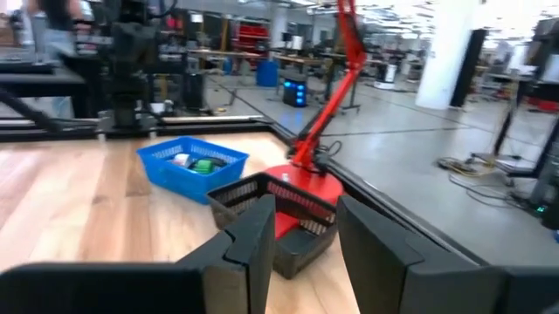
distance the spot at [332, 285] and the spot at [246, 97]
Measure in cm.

Around 521.4 centimetres.

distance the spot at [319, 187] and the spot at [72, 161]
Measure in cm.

Around 45.9 centimetres.

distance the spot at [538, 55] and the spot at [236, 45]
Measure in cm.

Around 422.6 centimetres.

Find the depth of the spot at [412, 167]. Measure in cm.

About 310.3 centimetres from the camera.

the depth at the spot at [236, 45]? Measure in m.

5.144 metres, roughly.

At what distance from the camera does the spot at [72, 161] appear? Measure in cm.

Roughly 52.8 centimetres from the viewpoint.

